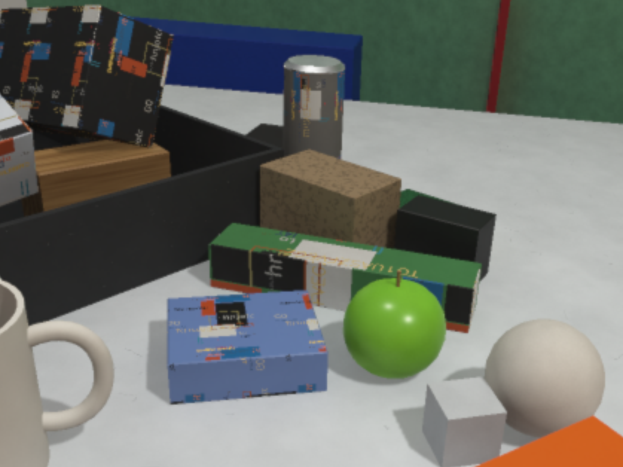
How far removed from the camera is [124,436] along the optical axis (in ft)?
1.401

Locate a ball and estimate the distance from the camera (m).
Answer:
(544,377), 0.394 m

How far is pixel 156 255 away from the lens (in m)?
0.586

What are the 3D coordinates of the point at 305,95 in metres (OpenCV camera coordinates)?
(-0.004, -0.116, 0.668)

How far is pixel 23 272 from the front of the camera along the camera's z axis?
0.512 meters

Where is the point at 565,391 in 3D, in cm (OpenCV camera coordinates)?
(13.3, 8.3, 39.2)

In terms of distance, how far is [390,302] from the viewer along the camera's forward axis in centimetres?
45.5

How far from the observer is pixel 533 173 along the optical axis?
2.746 ft

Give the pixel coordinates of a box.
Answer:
[78, 70]

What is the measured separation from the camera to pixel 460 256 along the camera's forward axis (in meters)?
0.579

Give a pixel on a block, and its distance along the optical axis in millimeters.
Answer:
(463, 421), 393 millimeters

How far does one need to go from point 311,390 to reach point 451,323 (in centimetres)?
12.2

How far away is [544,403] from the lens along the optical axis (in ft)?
1.294

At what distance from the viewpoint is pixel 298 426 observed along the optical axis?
437 millimetres
